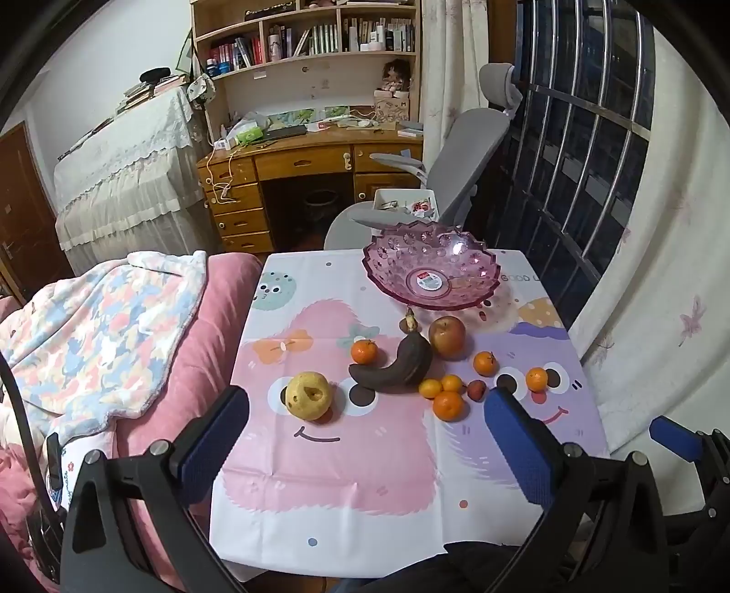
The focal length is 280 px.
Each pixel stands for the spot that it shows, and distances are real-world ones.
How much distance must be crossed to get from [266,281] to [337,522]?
498mm

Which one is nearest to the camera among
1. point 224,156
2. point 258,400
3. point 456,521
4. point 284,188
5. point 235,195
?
point 456,521

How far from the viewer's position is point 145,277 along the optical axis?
81.6 centimetres

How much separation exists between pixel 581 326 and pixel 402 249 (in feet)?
1.375

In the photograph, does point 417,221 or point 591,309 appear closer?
point 591,309

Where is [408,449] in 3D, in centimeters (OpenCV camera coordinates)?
(6.4, 19.9, 36.3)

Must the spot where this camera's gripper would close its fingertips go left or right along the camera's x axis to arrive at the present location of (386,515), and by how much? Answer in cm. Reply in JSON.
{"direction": "right", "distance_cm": 3.1}

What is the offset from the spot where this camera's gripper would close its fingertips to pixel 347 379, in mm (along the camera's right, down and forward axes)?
(-25, 77, 313)

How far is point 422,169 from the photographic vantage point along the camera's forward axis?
3.644 ft

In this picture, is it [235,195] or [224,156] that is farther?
[235,195]

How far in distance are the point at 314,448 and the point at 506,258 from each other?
605mm

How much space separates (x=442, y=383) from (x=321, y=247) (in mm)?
1457

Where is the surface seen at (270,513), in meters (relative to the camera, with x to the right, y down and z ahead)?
(-0.128, 0.283, 0.299)

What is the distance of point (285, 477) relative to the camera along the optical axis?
33.7 cm

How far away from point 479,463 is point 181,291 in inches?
34.80

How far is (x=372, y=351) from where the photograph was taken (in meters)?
0.444

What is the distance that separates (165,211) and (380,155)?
117.5cm

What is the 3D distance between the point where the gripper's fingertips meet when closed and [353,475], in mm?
287

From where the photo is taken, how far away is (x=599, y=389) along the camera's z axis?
14.96 inches

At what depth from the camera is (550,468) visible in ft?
0.197

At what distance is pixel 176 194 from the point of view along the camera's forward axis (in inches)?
45.60

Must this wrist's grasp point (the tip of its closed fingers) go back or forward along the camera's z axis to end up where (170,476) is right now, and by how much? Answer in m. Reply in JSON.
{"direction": "back", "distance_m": 0.073}

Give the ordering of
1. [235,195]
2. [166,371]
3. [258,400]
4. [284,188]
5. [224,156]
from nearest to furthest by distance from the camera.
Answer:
[258,400]
[166,371]
[224,156]
[235,195]
[284,188]

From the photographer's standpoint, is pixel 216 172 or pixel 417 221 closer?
pixel 417 221

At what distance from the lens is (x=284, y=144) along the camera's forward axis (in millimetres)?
1152

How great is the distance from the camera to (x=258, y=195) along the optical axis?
1311 millimetres

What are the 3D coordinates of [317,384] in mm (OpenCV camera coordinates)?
(-64, 106, 385)
